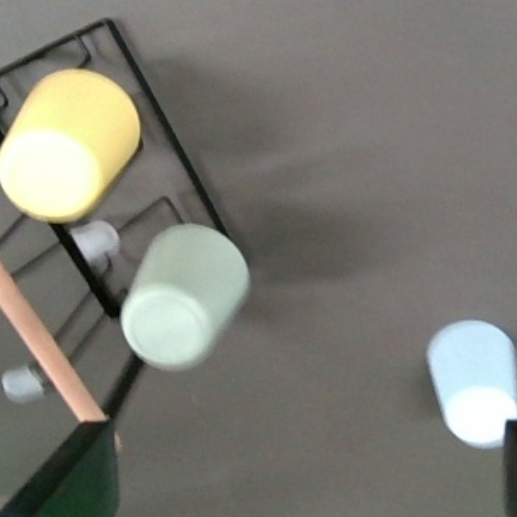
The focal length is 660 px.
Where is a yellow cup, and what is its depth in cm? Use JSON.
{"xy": [72, 139], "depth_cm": 36.6}
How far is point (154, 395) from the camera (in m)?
0.632
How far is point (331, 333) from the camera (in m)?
0.596
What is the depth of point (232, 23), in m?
0.485
